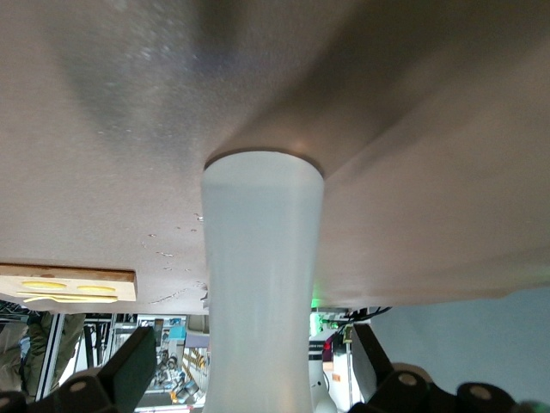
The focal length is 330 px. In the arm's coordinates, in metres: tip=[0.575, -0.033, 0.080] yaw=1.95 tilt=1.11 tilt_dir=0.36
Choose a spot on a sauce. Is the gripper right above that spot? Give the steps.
Sauce: at (263, 257)
Spot straight below the gripper: (255, 329)
Offset right in the picture ≈ 0.003 m
Offset up in the picture ≈ 0.012 m
Picture right, in the arm's axes = (cos(yaw), sin(yaw)) = (cos(1.95), sin(1.95)) = (-0.370, 0.929)
Picture up, in the arm's axes = (-sin(yaw), cos(yaw)) = (-0.929, -0.370)
Move = offset right × picture right + offset up × picture up = 0.003 × (-0.370, 0.929) + 0.012 × (-0.929, -0.370) = (-0.012, -0.002) m
New position = tip + move = (0.575, -0.033) + (-0.012, -0.002) = (0.563, -0.035) m
Distance to move = √((-0.012)² + (-0.002)²) = 0.012 m
Lined up (within 0.02 m)? 0.012 < 0.02, so yes
